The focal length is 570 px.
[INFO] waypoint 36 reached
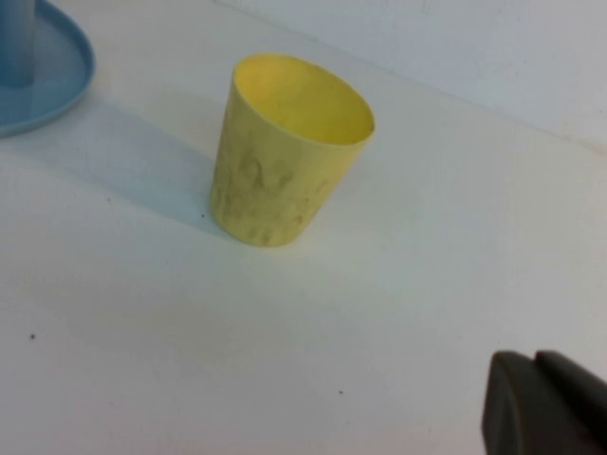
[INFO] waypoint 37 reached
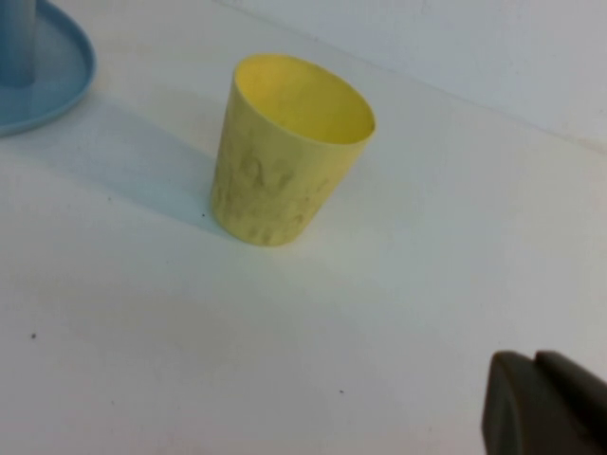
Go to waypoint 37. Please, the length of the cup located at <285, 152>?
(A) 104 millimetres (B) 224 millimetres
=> A
